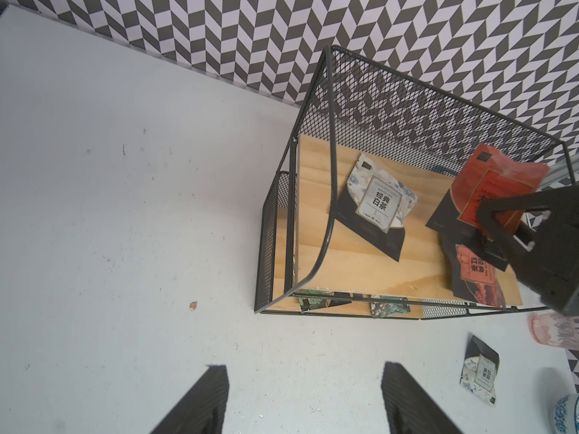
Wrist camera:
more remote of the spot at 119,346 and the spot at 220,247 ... The spot at 220,247.
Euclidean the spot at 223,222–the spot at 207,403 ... 31.2cm.
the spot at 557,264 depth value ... 14.5cm.
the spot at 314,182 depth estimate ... 25.5cm.
